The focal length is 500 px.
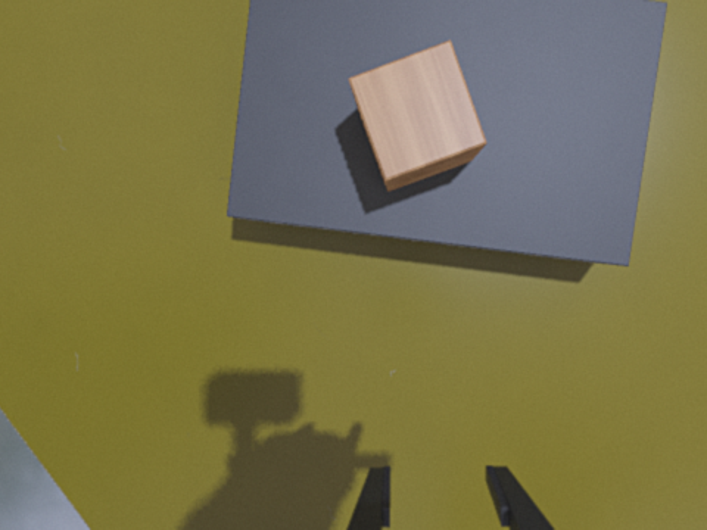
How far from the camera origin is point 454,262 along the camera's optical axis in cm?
31.9

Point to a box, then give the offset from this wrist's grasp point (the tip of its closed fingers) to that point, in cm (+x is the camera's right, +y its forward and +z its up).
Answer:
(528, 99), offset (7.3, 13.7, 14.3)

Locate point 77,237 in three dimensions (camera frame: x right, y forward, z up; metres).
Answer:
(-0.182, 0.342, 0.018)

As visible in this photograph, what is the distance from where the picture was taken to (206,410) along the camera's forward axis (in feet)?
1.113

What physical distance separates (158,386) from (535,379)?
0.250m

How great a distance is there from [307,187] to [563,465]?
24.4cm

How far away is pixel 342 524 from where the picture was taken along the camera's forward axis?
0.334m

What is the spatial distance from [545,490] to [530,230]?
0.589 ft

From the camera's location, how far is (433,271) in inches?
12.62

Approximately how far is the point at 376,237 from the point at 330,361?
8.7 cm

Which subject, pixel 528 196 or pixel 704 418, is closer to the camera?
pixel 528 196

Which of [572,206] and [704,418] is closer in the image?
[572,206]

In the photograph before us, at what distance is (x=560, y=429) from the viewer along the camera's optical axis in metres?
0.317

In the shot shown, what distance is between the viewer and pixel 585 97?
0.260 meters

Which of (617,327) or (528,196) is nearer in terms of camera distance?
(528,196)

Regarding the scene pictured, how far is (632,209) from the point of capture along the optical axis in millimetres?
260

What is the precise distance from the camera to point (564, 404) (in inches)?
12.44

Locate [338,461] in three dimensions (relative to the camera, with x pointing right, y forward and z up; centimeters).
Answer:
(-1.0, 33.2, -13.1)

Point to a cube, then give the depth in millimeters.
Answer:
(419, 115), 221 millimeters
